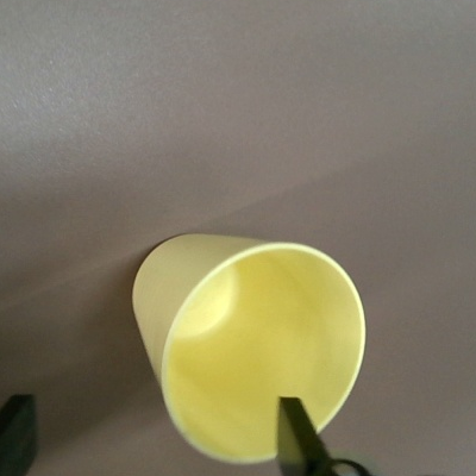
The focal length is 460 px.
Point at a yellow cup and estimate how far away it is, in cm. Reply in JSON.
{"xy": [250, 321], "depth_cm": 21.8}
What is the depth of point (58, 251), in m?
0.20
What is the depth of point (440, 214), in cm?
27.0
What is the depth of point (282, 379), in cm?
19.1
